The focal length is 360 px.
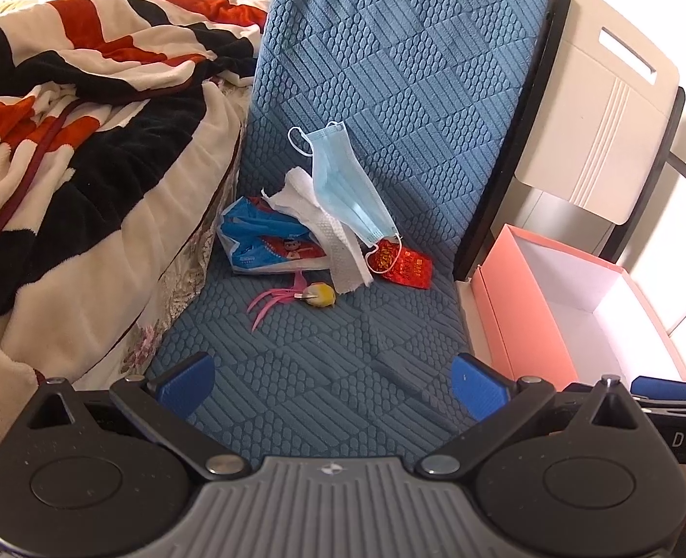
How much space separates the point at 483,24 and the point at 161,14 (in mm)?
616

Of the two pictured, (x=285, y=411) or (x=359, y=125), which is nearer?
(x=285, y=411)

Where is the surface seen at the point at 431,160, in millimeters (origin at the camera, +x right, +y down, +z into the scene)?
(125, -167, 492)

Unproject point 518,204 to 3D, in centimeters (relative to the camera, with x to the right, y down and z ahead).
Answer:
(66.2, -27.9, 125.7)

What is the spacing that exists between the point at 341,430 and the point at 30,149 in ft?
1.28

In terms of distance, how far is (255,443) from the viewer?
11.97 inches

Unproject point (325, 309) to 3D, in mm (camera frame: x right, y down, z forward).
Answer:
(-21, 38, 454)

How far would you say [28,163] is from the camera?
0.21 meters

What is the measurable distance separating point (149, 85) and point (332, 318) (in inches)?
14.77

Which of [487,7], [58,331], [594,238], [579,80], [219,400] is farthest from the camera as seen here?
[594,238]

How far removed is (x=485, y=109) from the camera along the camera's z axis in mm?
438

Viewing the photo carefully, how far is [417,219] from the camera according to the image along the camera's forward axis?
549 millimetres

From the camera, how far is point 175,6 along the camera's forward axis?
601 millimetres

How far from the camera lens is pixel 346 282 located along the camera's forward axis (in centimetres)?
45.3

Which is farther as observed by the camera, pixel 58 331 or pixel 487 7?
pixel 487 7

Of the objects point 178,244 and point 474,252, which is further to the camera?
point 474,252

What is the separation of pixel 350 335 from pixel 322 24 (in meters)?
0.39

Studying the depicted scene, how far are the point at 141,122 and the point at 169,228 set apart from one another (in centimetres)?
13.9

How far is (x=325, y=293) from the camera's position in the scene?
0.45 meters

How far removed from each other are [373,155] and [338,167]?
0.06 meters

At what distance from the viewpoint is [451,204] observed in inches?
20.60

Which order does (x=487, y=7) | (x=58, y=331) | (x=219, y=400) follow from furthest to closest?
(x=487, y=7), (x=219, y=400), (x=58, y=331)

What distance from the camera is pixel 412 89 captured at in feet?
1.43
